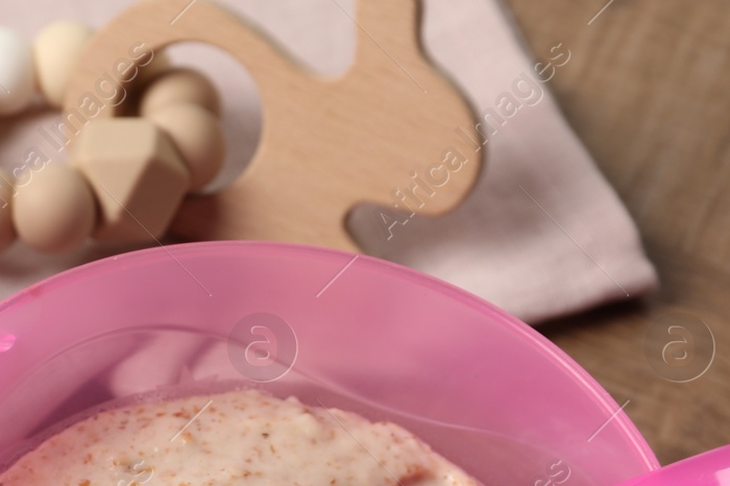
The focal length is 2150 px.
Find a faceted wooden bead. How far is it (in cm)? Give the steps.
Location: (129, 177)
Edges: (110, 117), (151, 241)
Span in the image = √((151 − 110)² + (241 − 117)²) = 131 px
True span ≈ 2.3 cm
Distance = focal length × true span ÷ span in the image = 2150 × 2.3 ÷ 131 = 37.7 cm
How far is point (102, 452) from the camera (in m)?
0.35
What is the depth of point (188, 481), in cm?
34.1
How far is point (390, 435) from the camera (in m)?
0.35
